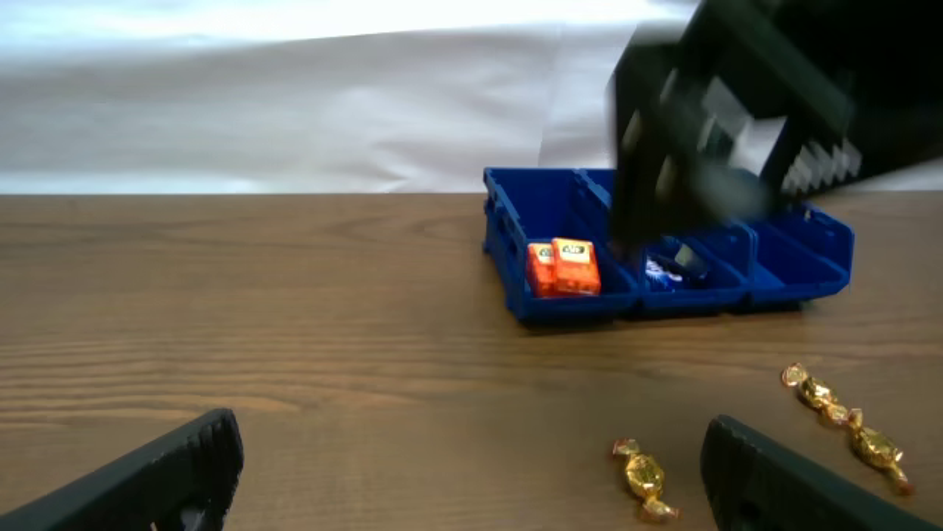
[request] how much do i slide the jaws over and up or down so they're lined up on the gold candy near (x=875, y=449)
Report lengths in centimetres. Tell me briefly.
[reply] About 24.9 cm to the right and 15.9 cm down.
[request] The orange candy near (x=575, y=252), relative to the gripper: left side or right side? Tell me briefly.
[reply] It's right for the orange candy near (x=575, y=252).
[request] Determine if the end effector, advanced 70 cm along its pointing direction, would still be short of the orange candy near (x=575, y=252).
[reply] No.
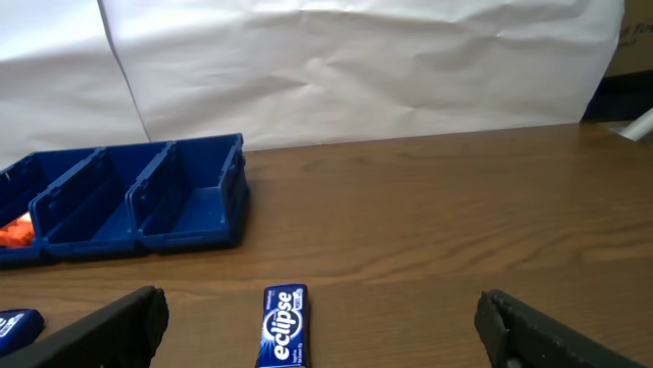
[request] how much do i slide the jaws over and up or down so they're lined up on the dark blue mint box near (x=287, y=308)
Report lengths in centimetres. Tell me briefly.
[reply] About 3.3 cm to the left and 14.4 cm down.
[request] Determine if the end effector, advanced 30 cm along its pointing direction, would still be short of the dark blue mint box near (x=287, y=308).
[reply] No.
